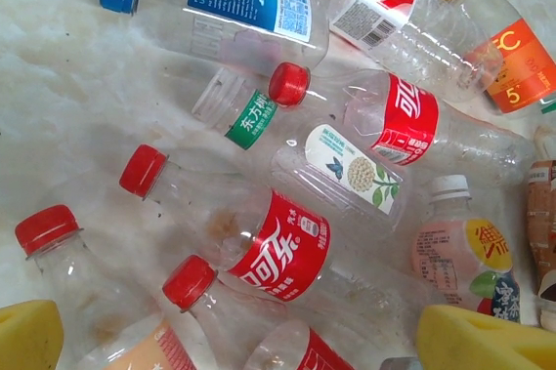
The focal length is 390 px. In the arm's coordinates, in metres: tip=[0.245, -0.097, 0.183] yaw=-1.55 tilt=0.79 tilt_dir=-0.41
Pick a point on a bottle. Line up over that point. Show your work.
Bottle: at (198, 8)
Where the gripper would land: (143, 297)
Gap right in the picture ≈ 0.019 m
Gap up in the picture ≈ 0.179 m
Picture right, in the arm's axes = (cos(yaw), sin(yaw)) = (cos(-1.55), sin(-1.55)) = (0.021, -1.000)
Picture up, in the arm's axes = (-sin(yaw), cos(yaw)) = (1.000, 0.021)
Move = gap right * picture right + gap up * picture up = 0.019 * (0.021, -1.000) + 0.179 * (1.000, 0.021) = (0.179, -0.015) m
Target = tip + move = (0.245, -0.097) + (0.179, -0.015) = (0.424, -0.112) m
Length of the move = sqrt(0.179^2 + (-0.015)^2) = 0.180 m
Lined up before the move (within 0.02 m)? 0.180 >= 0.02, so no
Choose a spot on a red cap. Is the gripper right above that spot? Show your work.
Red cap: at (53, 223)
Where the gripper would land: (143, 297)
Gap right in the picture ≈ -0.051 m
Gap up in the picture ≈ 0.038 m
Picture right, in the arm's axes = (cos(yaw), sin(yaw)) = (cos(-1.55), sin(-1.55)) = (0.021, -1.000)
Picture up, in the arm's axes = (-sin(yaw), cos(yaw)) = (1.000, 0.021)
Move = gap right * picture right + gap up * picture up = -0.051 * (0.021, -1.000) + 0.038 * (1.000, 0.021) = (0.037, 0.052) m
Target = tip + move = (0.245, -0.097) + (0.037, 0.052) = (0.282, -0.045) m
Length of the move = sqrt(0.037^2 + 0.052^2) = 0.064 m
Lined up (within 0.02 m)? 0.064 >= 0.02, so no
